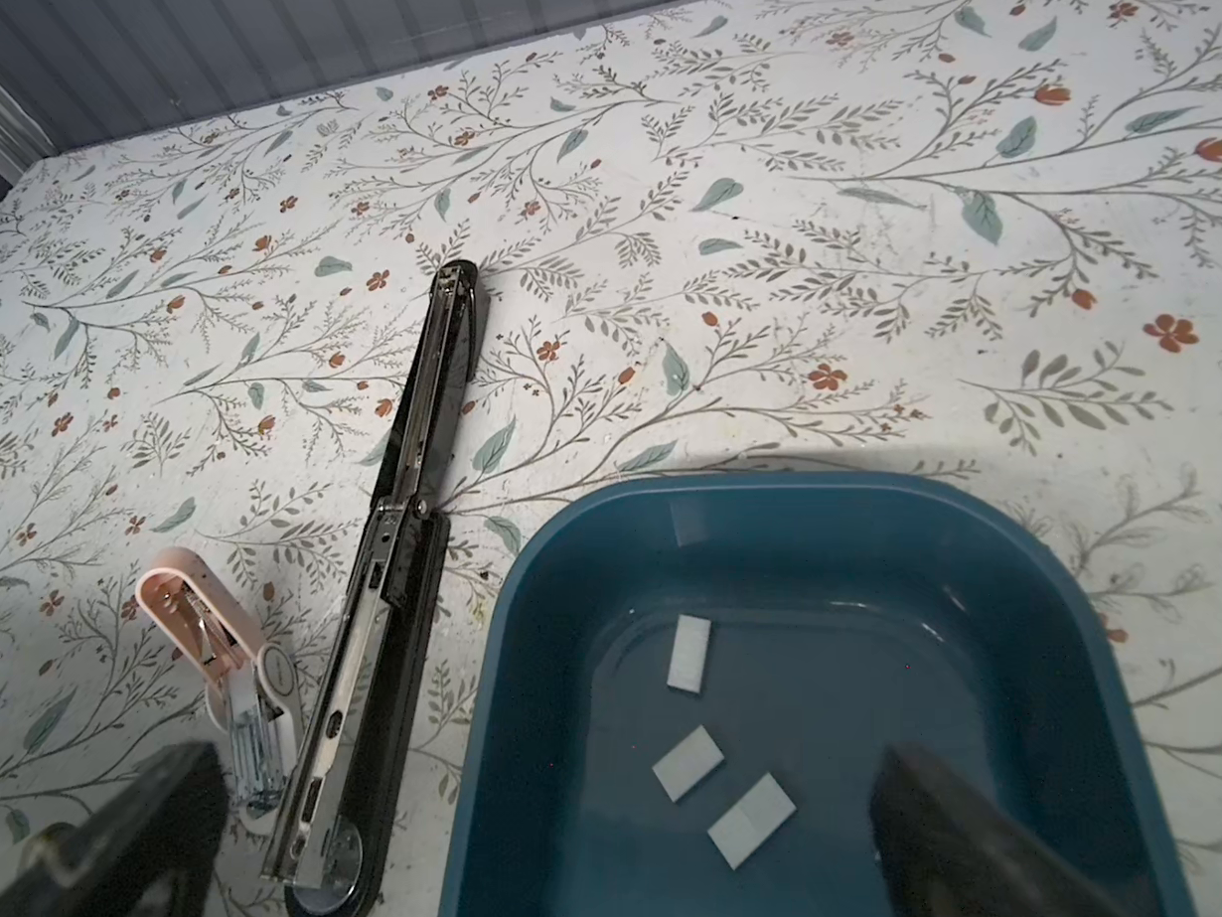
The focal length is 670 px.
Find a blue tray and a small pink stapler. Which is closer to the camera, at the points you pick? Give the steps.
Blue tray: at (899, 623), depth: about 23.3 cm
Small pink stapler: at (243, 669), depth: about 28.8 cm
Compare the depths: 23.3 < 28.8
Closer to the camera: blue tray
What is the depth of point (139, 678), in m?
0.33
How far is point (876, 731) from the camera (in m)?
0.22
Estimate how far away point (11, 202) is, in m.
0.68
